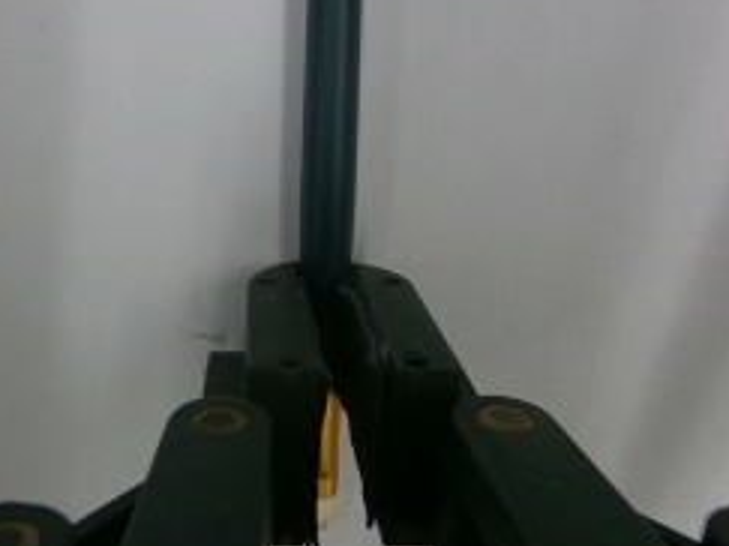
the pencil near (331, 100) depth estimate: 9.1 cm
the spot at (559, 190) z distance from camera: 11.0 cm
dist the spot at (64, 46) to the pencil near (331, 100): 3.8 cm
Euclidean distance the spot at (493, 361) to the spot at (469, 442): 5.4 cm
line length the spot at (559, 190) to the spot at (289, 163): 4.4 cm
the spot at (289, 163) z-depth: 9.9 cm
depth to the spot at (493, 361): 11.9 cm
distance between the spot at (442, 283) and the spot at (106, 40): 6.4 cm
